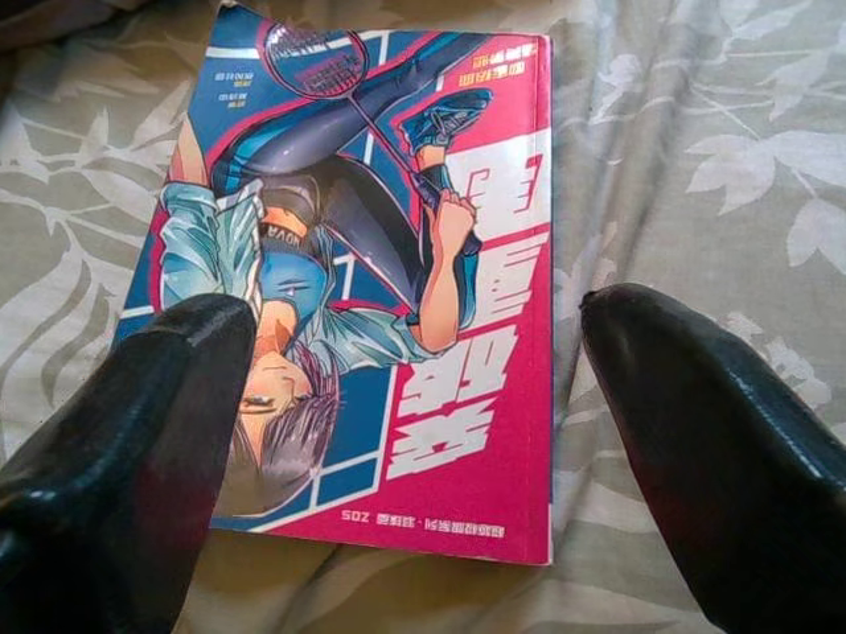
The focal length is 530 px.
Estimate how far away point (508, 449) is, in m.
0.14
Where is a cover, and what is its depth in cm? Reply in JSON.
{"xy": [357, 188], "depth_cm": 18.1}
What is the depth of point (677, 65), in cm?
20.3
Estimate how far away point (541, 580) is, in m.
0.14
